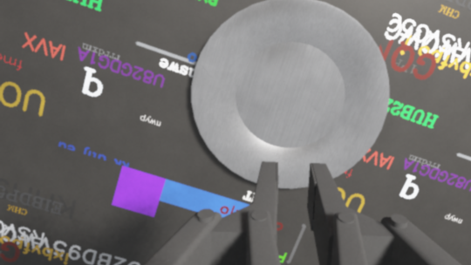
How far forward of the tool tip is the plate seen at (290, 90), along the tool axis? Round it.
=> 22 centimeters
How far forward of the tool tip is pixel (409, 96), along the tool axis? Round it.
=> 23 centimeters
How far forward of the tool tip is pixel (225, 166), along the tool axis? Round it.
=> 23 centimeters
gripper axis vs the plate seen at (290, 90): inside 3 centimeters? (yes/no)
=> yes
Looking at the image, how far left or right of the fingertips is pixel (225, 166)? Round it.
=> left 6 centimeters
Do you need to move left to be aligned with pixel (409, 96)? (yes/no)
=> no
